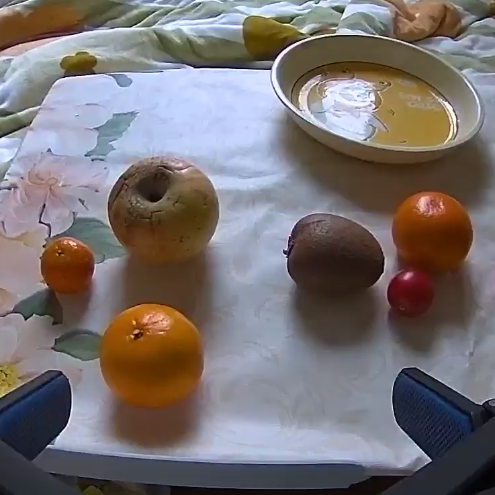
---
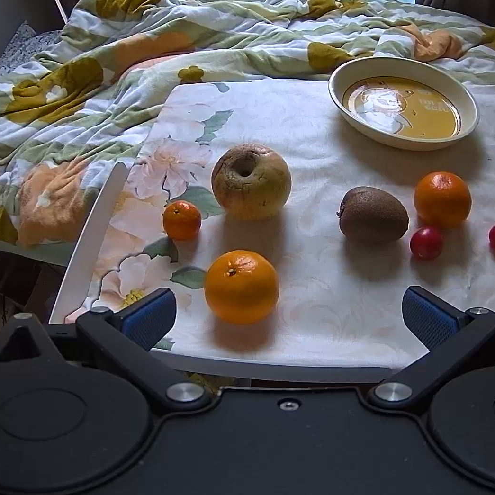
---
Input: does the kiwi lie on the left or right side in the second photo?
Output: right
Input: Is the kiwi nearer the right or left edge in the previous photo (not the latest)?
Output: right
